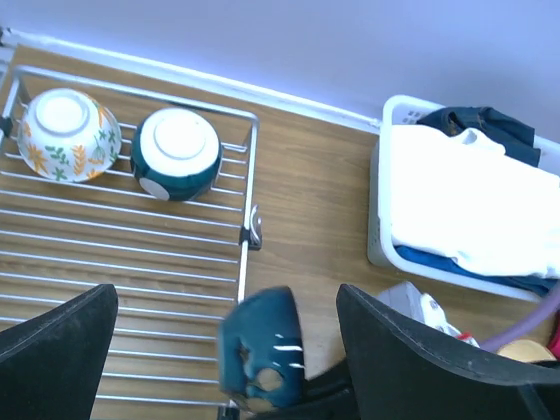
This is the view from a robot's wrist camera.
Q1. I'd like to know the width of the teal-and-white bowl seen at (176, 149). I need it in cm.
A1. About 10.2 cm, judging by the image.

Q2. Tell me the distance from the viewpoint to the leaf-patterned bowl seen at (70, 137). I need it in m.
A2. Approximately 0.435 m.

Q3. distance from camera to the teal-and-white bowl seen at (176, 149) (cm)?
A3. About 44.6 cm.

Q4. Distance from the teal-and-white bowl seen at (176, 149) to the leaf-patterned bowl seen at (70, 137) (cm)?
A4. About 11.8 cm, straight-line.

